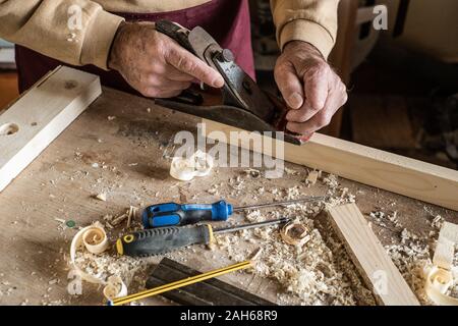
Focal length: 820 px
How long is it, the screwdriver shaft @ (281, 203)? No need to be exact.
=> ~0.11 metres
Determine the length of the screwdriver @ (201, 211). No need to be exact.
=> ~0.21 metres
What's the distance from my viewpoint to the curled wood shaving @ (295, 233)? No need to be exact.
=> ~0.95 metres
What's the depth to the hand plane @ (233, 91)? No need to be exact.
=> ~1.02 metres
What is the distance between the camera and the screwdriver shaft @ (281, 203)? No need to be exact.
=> ~0.99 metres
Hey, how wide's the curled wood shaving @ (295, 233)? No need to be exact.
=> ~0.03 metres
